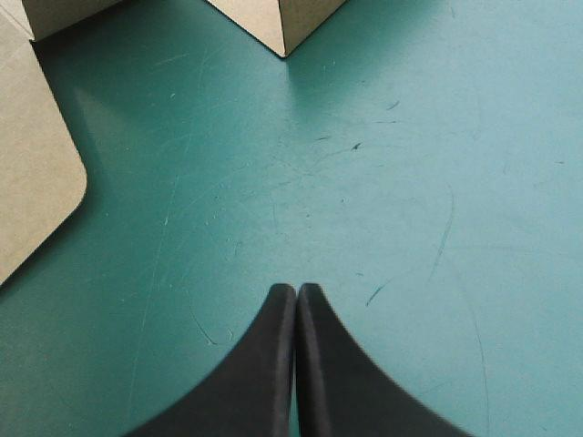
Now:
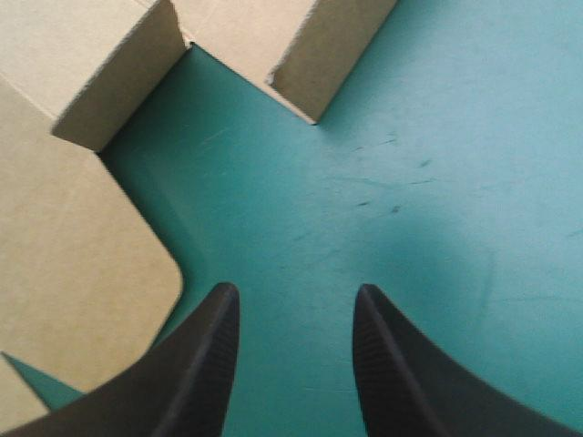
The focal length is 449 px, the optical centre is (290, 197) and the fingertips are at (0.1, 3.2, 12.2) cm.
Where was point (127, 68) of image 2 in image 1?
out of view
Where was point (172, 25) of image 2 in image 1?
out of view
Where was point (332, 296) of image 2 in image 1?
[267, 232]
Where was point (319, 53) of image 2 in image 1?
out of view
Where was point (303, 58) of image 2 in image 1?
out of view
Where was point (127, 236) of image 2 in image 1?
[34, 133]
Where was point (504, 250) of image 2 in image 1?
[467, 195]
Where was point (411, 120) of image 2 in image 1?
[384, 65]
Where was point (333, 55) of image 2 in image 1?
out of view
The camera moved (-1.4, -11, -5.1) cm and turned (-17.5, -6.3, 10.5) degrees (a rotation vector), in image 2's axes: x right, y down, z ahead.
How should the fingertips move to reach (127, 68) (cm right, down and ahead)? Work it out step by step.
Same point in image 1: out of view, so can't triangulate
Estimated depth ≈ 25.7 cm
Right of the camera ≈ -9.2 cm
Down from the camera ≈ -7.3 cm
Offset = (right, down, depth) - fingertips = (-9.2, -7.3, 25.7) - (0.1, 3.2, 12.2) = (-9.3, -10.5, 13.5) cm
Between the fingers? no
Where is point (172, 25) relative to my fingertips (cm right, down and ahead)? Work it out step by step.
Same point in image 1: out of view, so can't triangulate
Estimated depth ≈ 26.2 cm
Right of the camera = (x - centre x) · depth / focal length = (172 - 290) · 26.2 / 449 = -6.9 cm
Down from the camera = (y - centre y) · depth / focal length = (25 - 197) · 26.2 / 449 = -10.0 cm
Offset = (right, down, depth) - fingertips = (-6.9, -10.0, 26.2) - (0.1, 3.2, 12.2) = (-7.0, -13.2, 14.0) cm
Between the fingers? no
